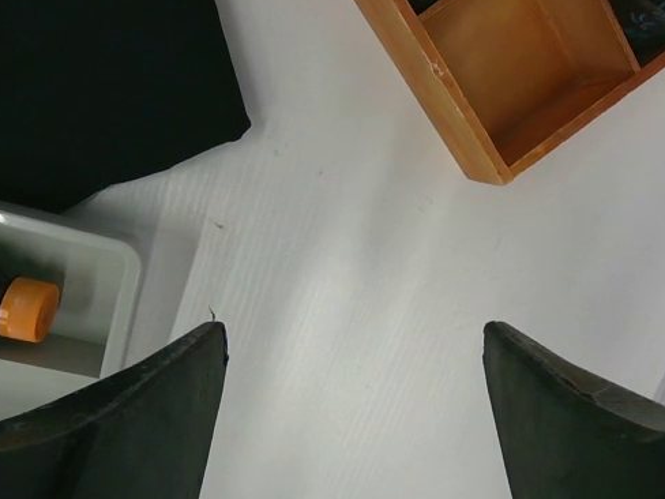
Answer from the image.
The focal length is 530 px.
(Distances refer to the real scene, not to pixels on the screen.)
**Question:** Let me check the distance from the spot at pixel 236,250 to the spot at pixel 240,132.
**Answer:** About 6.5 cm.

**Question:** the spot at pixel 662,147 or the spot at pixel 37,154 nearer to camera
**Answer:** The spot at pixel 37,154.

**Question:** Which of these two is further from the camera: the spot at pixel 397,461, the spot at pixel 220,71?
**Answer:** The spot at pixel 397,461.

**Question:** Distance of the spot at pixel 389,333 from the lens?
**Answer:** About 31.9 cm.

